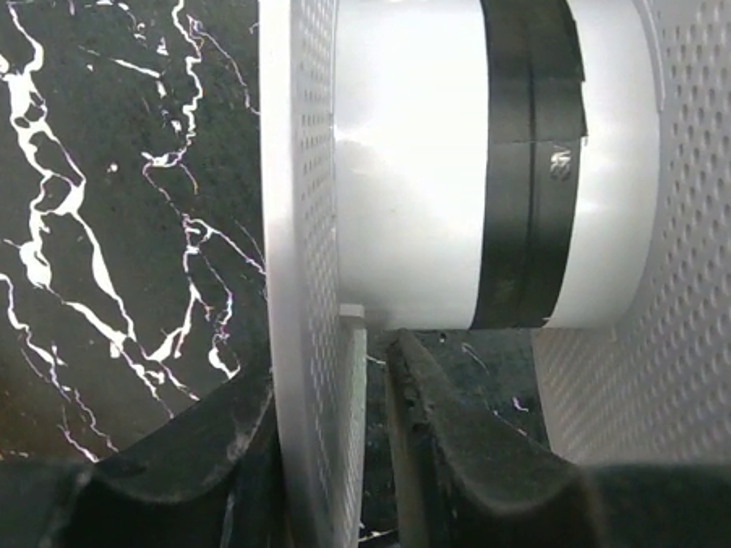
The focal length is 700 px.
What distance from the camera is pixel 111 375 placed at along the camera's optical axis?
31.4cm

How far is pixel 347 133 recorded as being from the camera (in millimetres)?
123

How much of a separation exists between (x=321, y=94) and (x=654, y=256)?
0.068m

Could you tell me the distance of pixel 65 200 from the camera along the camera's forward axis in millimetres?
283

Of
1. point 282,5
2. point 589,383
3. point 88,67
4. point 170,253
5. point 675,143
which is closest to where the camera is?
point 282,5

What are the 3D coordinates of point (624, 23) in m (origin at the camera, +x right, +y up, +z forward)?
(0.048, 0.047, 0.129)

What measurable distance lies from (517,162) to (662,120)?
0.026 metres

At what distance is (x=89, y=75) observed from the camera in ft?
0.865

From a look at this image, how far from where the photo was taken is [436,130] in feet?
0.404

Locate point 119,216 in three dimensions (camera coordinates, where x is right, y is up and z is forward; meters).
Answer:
(-0.101, 0.024, 0.285)

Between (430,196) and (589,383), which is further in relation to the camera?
(589,383)

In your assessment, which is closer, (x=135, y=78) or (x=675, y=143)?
(x=675, y=143)

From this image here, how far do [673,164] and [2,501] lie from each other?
0.115 meters

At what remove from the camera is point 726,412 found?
10.2 centimetres

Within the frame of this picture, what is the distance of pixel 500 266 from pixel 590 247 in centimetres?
1.7

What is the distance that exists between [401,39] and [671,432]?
3.27 inches

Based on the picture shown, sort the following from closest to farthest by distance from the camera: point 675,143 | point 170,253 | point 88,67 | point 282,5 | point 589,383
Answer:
1. point 282,5
2. point 675,143
3. point 589,383
4. point 88,67
5. point 170,253

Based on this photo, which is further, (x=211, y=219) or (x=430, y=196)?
(x=211, y=219)

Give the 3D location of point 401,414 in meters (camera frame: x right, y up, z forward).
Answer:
(0.006, -0.022, 0.114)

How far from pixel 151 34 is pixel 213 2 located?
27 mm

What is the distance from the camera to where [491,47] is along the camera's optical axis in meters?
0.126

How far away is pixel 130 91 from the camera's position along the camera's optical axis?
0.265 metres

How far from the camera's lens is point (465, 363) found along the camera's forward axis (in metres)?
0.305
